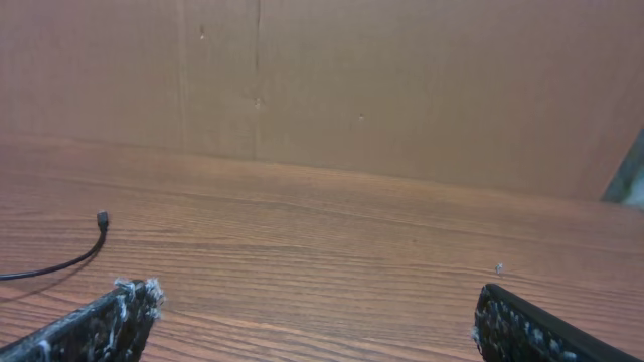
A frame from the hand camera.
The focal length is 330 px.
| which farther point column 96, row 324 vs point column 323, row 94 | point column 323, row 94 |
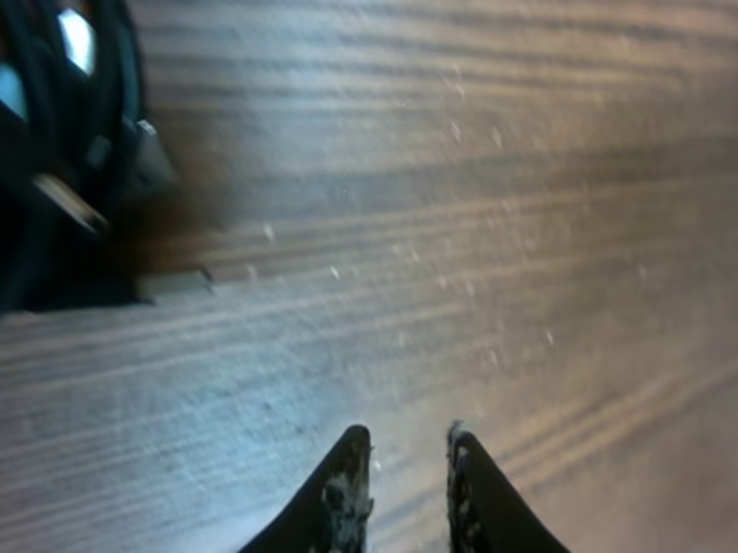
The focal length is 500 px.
| which farther point column 312, row 407 vs point column 94, row 125 | point column 312, row 407 |
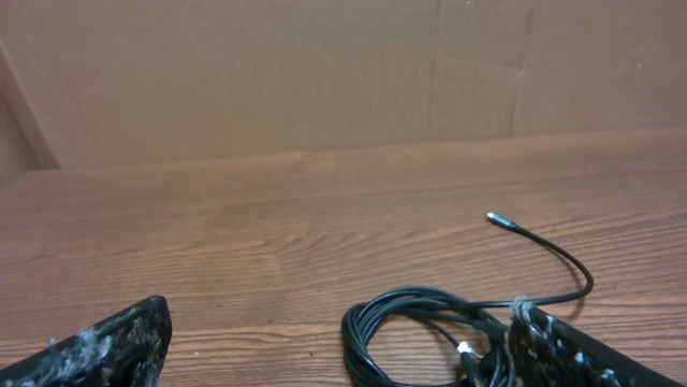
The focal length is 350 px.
| which farther point column 173, row 28 vs point column 487, row 116 | point column 487, row 116 |
